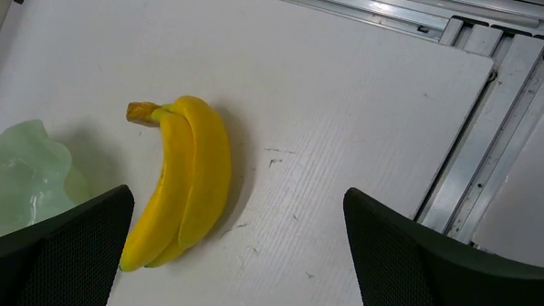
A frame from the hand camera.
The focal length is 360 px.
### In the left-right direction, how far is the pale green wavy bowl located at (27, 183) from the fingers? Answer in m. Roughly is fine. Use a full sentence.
Compared with the fingertips, the pale green wavy bowl located at (27, 183) sits off to the side by 0.30 m left.

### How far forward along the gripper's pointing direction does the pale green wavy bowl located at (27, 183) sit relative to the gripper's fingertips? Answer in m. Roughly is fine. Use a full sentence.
The pale green wavy bowl located at (27, 183) lies ahead of the gripper tips, along the gripper axis, by 0.19 m.

